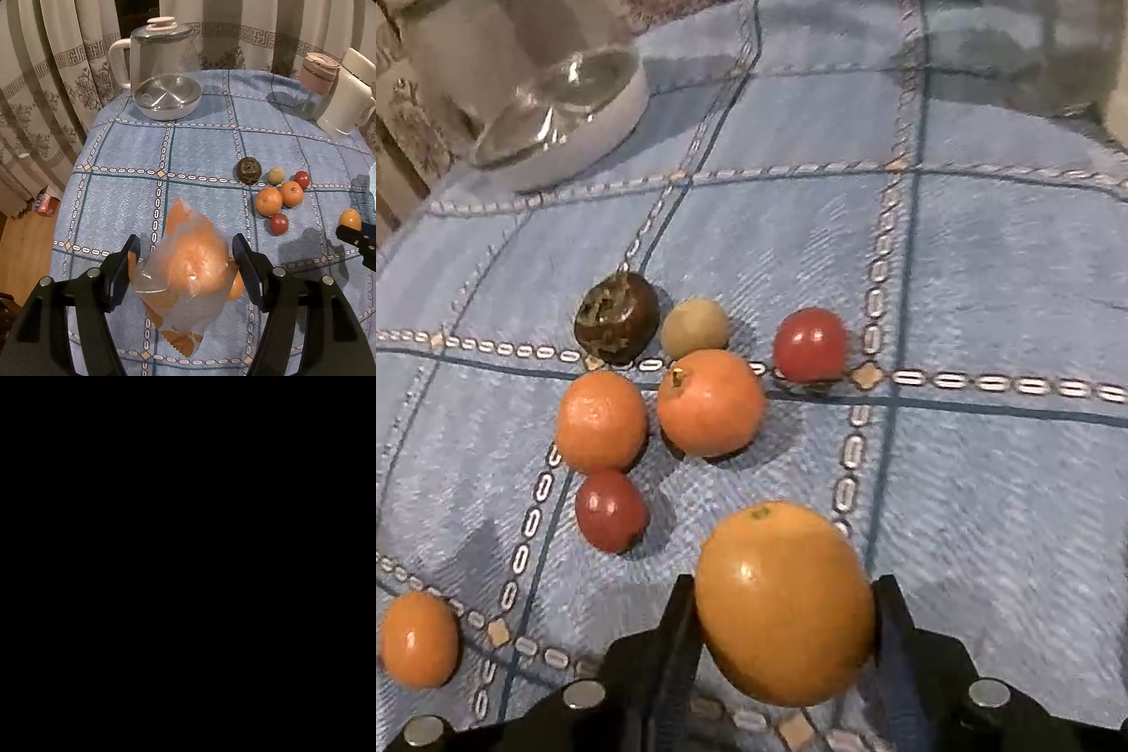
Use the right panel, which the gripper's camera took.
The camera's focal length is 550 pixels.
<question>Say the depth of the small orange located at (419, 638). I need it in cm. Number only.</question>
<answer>17.6</answer>
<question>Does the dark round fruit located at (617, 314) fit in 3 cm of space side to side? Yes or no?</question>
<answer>no</answer>
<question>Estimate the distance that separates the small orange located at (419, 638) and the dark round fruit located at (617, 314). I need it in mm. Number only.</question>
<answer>162</answer>
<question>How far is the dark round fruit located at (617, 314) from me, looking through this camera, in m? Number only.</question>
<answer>0.228</answer>
